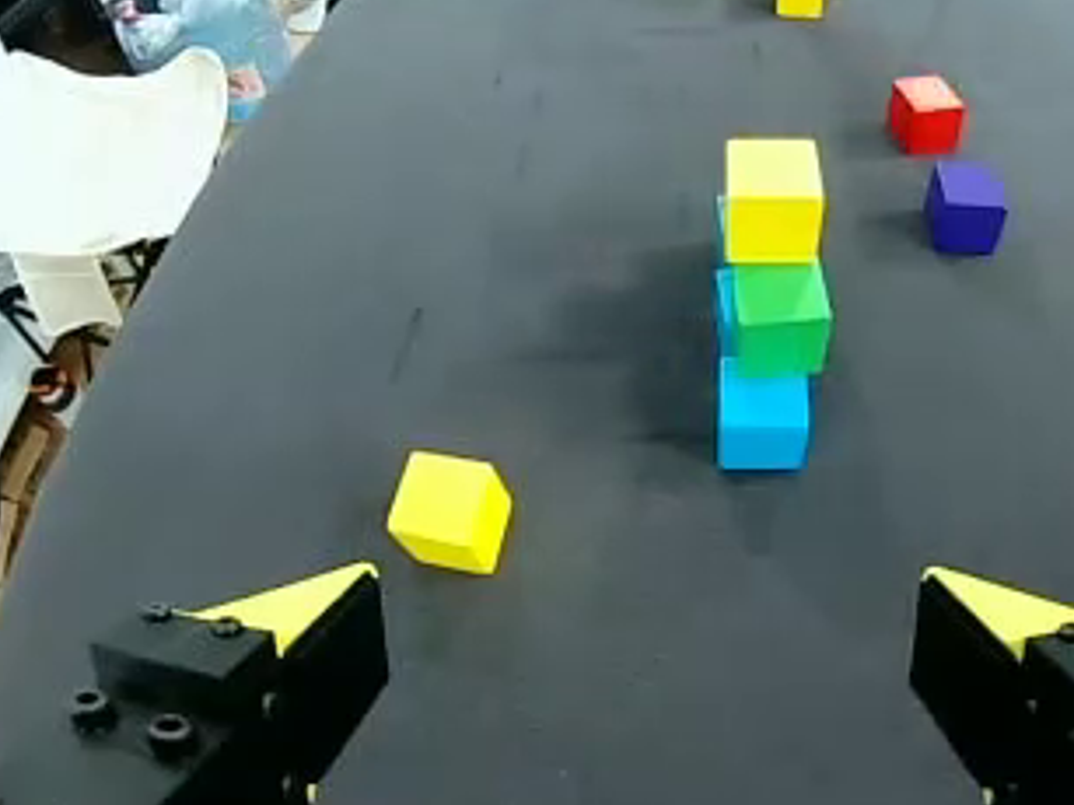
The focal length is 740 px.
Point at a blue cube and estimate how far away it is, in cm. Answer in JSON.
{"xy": [764, 407], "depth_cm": 24.6}
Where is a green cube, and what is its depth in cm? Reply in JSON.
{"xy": [778, 295], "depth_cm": 23.8}
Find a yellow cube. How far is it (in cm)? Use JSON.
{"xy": [453, 502], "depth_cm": 23.2}
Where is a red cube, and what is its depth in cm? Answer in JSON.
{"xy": [928, 110], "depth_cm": 35.1}
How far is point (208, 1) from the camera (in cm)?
159.4
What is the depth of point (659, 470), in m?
0.268
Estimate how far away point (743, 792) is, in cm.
19.0
